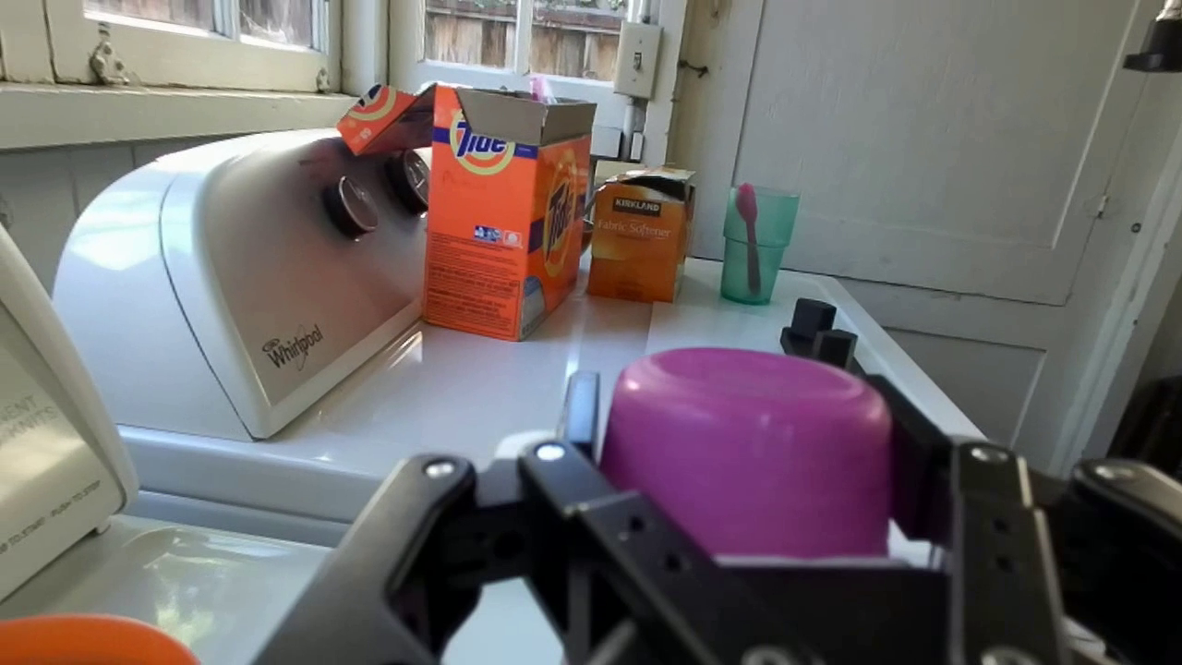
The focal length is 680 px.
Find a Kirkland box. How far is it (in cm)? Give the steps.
Pixel: (637, 249)
Opposite edges: (634, 300), (646, 171)
Span in the image = sqrt((646 - 634)^2 + (300 - 171)^2) = 130 px
Real span ≈ 15.1 cm
Depth = focal length * real span / span in the image = 680 * 15.1 / 130 = 79.0 cm
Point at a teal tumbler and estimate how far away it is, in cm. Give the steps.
Pixel: (776, 222)
Opposite edges: (724, 238), (784, 253)
Span in the image = sqrt((784 - 724)^2 + (253 - 238)^2) = 62 px
Real span ≈ 7.6 cm
Depth = focal length * real span / span in the image = 680 * 7.6 / 62 = 83.4 cm
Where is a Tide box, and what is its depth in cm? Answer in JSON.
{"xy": [485, 268], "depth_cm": 62.2}
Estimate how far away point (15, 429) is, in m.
0.277
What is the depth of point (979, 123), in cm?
116.2
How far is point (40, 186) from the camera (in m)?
0.620
